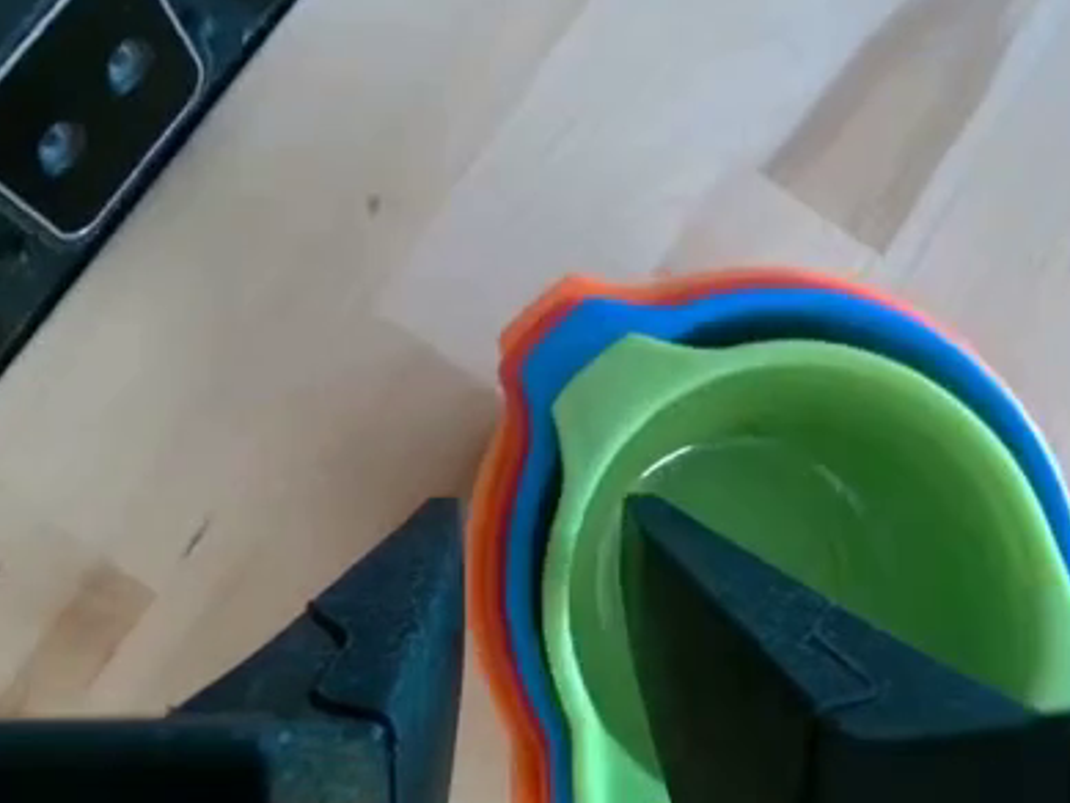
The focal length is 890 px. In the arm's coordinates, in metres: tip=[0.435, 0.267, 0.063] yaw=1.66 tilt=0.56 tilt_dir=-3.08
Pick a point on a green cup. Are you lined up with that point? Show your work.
Green cup: at (815, 449)
Going straight down, the gripper lands at: (552, 530)
Error right in the image ≈ 0.040 m
Error up in the image ≈ 0.012 m
Image right, in the arm's axes = (cos(yaw), sin(yaw)) = (cos(1.66), sin(1.66)) = (-0.089, 0.996)
Image up, in the arm's axes = (-sin(yaw), cos(yaw)) = (-0.996, -0.089)
Move = error right × image right + error up × image up = 0.040 × (-0.089, 0.996) + 0.012 × (-0.996, -0.089) = (-0.016, 0.039) m
Goal = tip + move = (0.435, 0.267) + (-0.016, 0.039) = (0.419, 0.306) m
Length of the move = √((-0.016)² + 0.039²) = 0.042 m
Lined up (within 0.02 m)? 0.042 ≥ 0.02, so no
